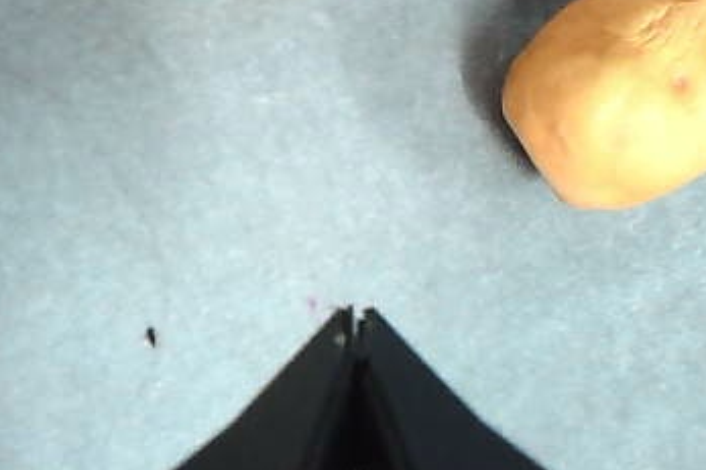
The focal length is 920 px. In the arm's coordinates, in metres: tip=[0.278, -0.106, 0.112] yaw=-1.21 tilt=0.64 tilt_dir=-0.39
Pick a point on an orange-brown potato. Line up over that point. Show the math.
Orange-brown potato: at (639, 90)
Where the gripper would land: (163, 301)
Error right in the image ≈ 0.108 m
Error up in the image ≈ 0.051 m
Image right, in the arm's axes = (cos(yaw), sin(yaw)) = (cos(-1.21), sin(-1.21)) = (0.353, -0.936)
Image up, in the arm's axes = (-sin(yaw), cos(yaw)) = (0.936, 0.353)
Move = error right × image right + error up × image up = 0.108 × (0.353, -0.936) + 0.051 × (0.936, 0.353) = (0.086, -0.083) m
New position = tip + move = (0.278, -0.106) + (0.086, -0.083) = (0.364, -0.189) m
Distance to move = √(0.086² + (-0.083)²) = 0.120 m
Lined up before the move (within 0.02 m)? 0.120 ≥ 0.02, so no
